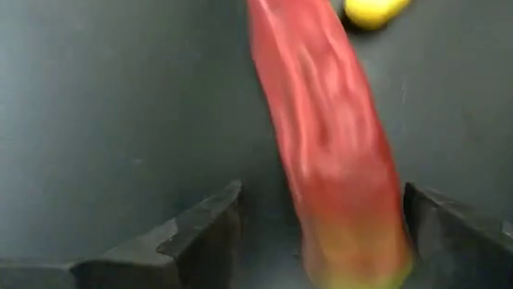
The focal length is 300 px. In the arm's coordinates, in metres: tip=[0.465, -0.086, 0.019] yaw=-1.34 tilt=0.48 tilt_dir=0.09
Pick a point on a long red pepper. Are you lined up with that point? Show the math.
Long red pepper: at (324, 148)
Spot straight below the gripper: (327, 194)
Offset right in the picture ≈ -0.004 m
Offset up in the picture ≈ 0.015 m
Picture right, in the arm's axes = (cos(yaw), sin(yaw)) = (cos(-1.34), sin(-1.34)) = (0.229, -0.973)
Picture up, in the arm's axes = (-sin(yaw), cos(yaw)) = (0.973, 0.229)
Move = offset right * picture right + offset up * picture up = -0.004 * (0.229, -0.973) + 0.015 * (0.973, 0.229) = (0.014, 0.007) m
New position = tip + move = (0.465, -0.086) + (0.014, 0.007) = (0.479, -0.079) m
Distance to move = sqrt(0.014^2 + 0.007^2) = 0.016 m
Lined up (within 0.02 m)? 0.016 < 0.02, so yes
